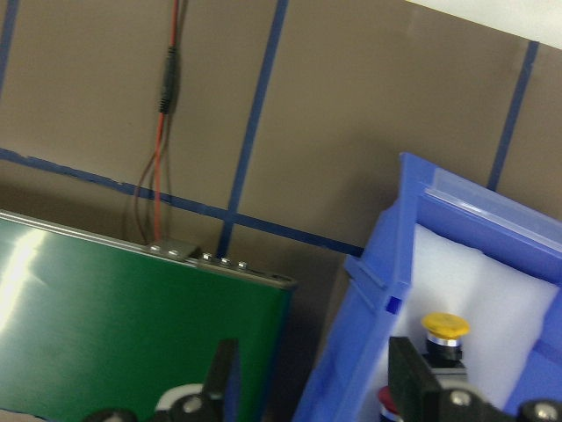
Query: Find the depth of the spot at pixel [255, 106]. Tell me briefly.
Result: The spot at pixel [255, 106] has a depth from the camera of 38.2 centimeters.
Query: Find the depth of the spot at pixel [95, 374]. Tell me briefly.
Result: The spot at pixel [95, 374] has a depth from the camera of 32.8 centimeters.
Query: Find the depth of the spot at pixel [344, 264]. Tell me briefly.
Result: The spot at pixel [344, 264] has a depth from the camera of 39.1 centimeters.
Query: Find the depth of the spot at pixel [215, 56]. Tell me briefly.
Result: The spot at pixel [215, 56] has a depth from the camera of 37.7 centimeters.
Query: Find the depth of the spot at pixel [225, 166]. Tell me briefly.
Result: The spot at pixel [225, 166] has a depth from the camera of 38.6 centimeters.
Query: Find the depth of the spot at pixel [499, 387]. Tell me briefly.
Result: The spot at pixel [499, 387] has a depth from the camera of 38.2 centimeters.
